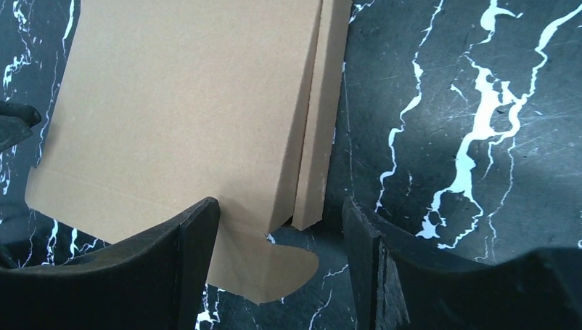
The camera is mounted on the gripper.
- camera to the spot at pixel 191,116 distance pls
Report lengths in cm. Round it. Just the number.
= 17
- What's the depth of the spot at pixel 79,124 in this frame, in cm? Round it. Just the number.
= 21
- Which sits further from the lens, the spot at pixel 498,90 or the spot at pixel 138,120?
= spot at pixel 138,120
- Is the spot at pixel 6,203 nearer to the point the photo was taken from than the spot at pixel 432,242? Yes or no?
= No
